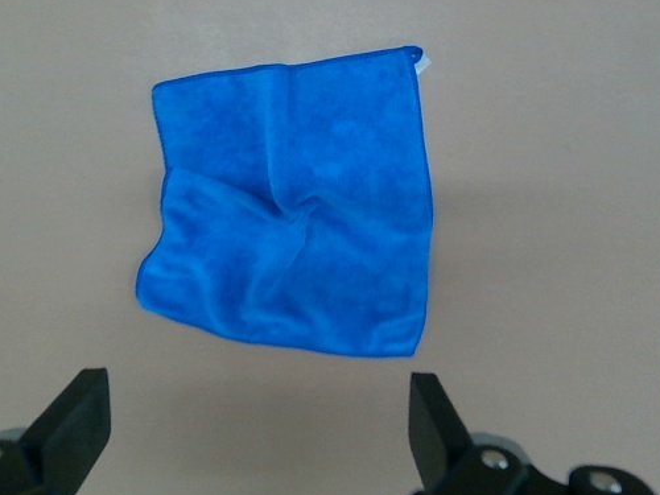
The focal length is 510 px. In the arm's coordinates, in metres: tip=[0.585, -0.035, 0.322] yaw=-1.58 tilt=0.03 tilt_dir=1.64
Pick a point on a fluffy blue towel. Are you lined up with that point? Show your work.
Fluffy blue towel: at (296, 205)
Spot straight below the gripper: (290, 224)
Gap right in the image ≈ 0.005 m
Gap up in the image ≈ 0.017 m
Image right, in the arm's axes = (cos(yaw), sin(yaw)) = (cos(-1.58), sin(-1.58)) = (-0.009, -1.000)
Image up, in the arm's axes = (-sin(yaw), cos(yaw)) = (1.000, -0.009)
Move = gap right × image right + gap up × image up = 0.005 × (-0.009, -1.000) + 0.017 × (1.000, -0.009) = (0.017, -0.005) m
New position = tip + move = (0.585, -0.035) + (0.017, -0.005) = (0.602, -0.040) m
Length of the move = √(0.017² + (-0.005)²) = 0.018 m
Lined up (within 0.02 m)? 0.018 < 0.02, so yes
